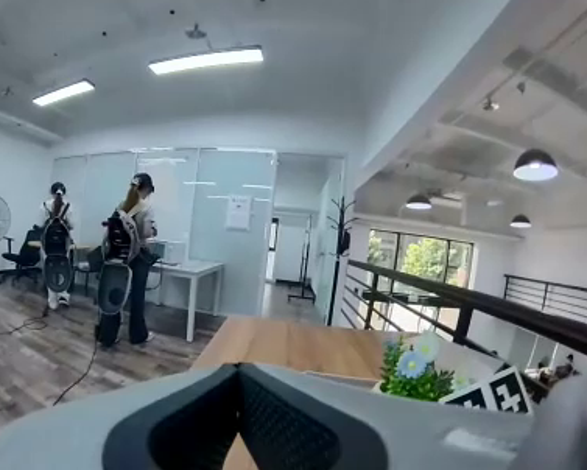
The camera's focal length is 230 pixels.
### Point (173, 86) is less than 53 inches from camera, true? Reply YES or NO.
NO

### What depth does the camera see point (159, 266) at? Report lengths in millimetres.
about 2226 millimetres

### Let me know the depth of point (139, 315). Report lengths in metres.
about 1.926 metres

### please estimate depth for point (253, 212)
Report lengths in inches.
about 127.1 inches

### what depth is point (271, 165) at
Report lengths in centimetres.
about 327.2 centimetres

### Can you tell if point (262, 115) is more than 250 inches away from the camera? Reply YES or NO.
NO

